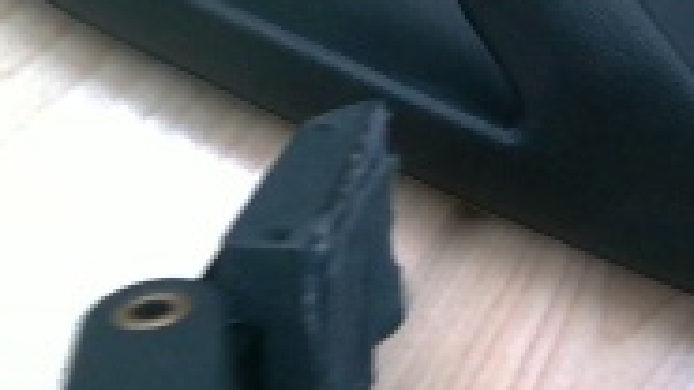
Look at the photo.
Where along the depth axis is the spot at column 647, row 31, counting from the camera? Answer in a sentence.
The spot at column 647, row 31 lies at roughly 4.9 in from the camera.
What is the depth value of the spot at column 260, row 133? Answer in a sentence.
Seen from the camera, the spot at column 260, row 133 lies at a depth of 6.3 in.
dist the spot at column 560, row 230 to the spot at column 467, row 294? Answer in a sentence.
A string stretched from the spot at column 560, row 230 to the spot at column 467, row 294 would measure 0.9 in.
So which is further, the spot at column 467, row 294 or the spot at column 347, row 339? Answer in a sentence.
Of the pair the spot at column 467, row 294 and the spot at column 347, row 339, the one farther out is the spot at column 467, row 294.
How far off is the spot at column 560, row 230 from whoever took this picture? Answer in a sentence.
The spot at column 560, row 230 is at a depth of 5.7 in.
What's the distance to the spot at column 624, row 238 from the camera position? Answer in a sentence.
Measured from the camera, the spot at column 624, row 238 is 5.5 in away.
